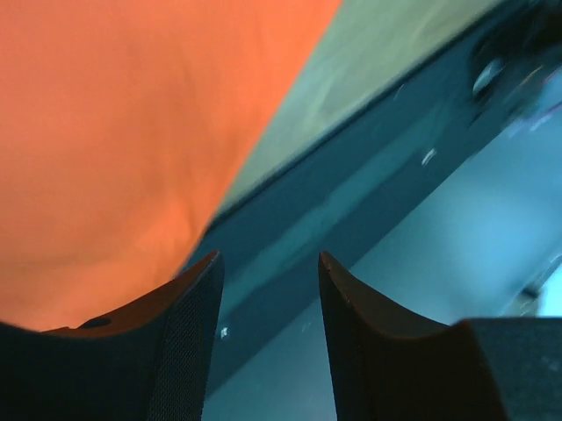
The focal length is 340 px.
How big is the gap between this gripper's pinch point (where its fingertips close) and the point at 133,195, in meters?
0.093

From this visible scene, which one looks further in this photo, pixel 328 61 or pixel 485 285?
pixel 485 285

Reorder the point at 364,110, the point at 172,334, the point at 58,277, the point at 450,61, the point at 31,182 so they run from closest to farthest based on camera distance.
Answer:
the point at 172,334, the point at 31,182, the point at 58,277, the point at 364,110, the point at 450,61

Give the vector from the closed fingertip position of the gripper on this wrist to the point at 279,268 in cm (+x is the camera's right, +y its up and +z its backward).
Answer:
(0.3, -2.4, -12.5)

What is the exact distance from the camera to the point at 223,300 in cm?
25.4

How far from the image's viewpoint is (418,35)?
26.5 cm

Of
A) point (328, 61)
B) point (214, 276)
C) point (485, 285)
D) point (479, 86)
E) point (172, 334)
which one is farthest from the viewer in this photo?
point (485, 285)

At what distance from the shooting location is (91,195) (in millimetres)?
180

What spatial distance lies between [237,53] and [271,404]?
1.020 feet

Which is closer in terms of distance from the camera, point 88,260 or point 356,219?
point 88,260

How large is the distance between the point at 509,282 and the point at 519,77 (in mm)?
356

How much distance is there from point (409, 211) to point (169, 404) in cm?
30.5

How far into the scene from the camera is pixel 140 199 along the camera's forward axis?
19.4 centimetres

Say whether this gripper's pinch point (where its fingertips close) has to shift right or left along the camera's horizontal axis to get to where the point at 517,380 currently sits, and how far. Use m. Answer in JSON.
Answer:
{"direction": "right", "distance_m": 0.027}

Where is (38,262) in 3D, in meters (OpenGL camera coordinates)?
(-0.128, -0.025, -0.177)

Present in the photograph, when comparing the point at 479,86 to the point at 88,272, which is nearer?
the point at 88,272

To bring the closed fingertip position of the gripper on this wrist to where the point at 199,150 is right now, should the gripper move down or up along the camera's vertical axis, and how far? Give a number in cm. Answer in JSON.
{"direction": "up", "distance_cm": 5.7}

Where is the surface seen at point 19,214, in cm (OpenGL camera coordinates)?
(-12.8, 0.0, -16.5)

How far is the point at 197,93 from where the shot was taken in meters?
0.190

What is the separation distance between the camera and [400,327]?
68mm

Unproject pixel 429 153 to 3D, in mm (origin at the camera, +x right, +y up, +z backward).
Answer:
(139, 59, -325)

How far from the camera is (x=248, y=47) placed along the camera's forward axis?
19.6 cm

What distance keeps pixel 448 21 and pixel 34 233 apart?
0.327m

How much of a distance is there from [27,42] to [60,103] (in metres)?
0.026

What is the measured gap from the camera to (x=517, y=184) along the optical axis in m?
0.452

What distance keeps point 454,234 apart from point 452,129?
0.137 meters

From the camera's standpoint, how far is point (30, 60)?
5.78 inches
